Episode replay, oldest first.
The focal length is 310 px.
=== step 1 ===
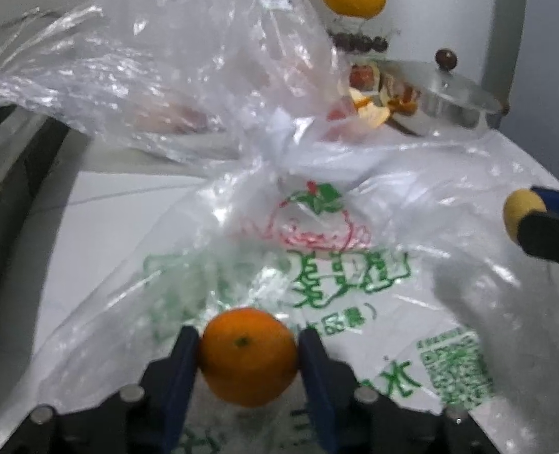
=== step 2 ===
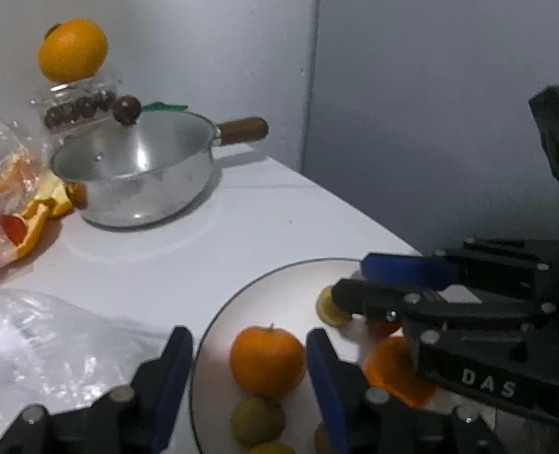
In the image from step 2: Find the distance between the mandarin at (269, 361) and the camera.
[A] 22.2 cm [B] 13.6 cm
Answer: B
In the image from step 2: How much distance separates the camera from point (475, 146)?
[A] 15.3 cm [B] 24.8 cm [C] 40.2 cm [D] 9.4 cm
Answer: C
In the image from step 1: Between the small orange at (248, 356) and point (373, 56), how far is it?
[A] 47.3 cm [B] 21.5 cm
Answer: A
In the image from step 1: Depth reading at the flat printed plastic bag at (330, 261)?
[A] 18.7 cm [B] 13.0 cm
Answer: A
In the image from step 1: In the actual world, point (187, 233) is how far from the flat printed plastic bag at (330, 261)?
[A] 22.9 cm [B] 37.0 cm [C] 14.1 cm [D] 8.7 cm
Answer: D
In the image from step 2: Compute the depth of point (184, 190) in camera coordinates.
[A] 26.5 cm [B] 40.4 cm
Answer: A
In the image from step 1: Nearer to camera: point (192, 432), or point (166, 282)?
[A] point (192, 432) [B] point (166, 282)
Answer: A
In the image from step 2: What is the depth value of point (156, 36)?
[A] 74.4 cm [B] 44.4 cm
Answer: B
